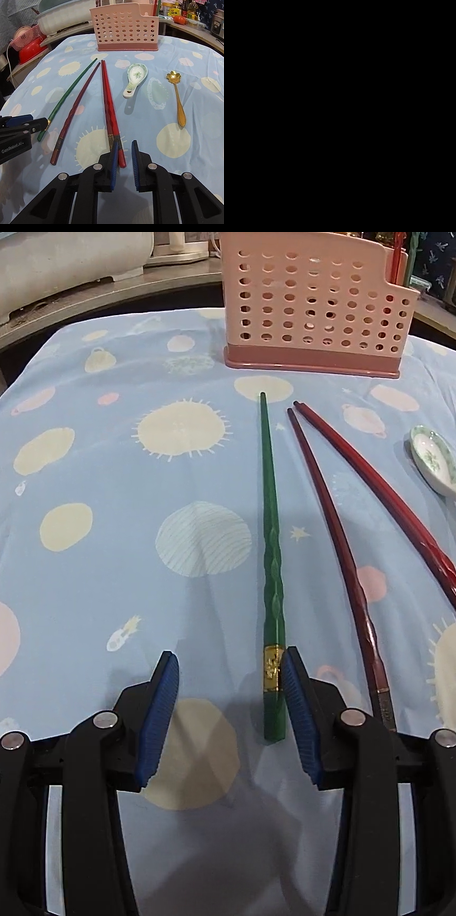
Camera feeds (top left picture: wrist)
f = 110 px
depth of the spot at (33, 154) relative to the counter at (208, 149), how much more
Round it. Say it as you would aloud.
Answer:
four centimetres
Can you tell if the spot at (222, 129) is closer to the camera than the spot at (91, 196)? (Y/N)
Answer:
N
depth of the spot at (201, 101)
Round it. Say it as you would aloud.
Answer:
fifteen centimetres
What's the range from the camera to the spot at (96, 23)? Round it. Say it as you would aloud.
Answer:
twenty-five centimetres
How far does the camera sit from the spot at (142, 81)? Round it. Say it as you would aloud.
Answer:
twenty centimetres
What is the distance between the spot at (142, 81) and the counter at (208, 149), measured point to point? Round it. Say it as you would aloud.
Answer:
fifteen centimetres
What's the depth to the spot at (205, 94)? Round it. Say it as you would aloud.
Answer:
fifteen centimetres
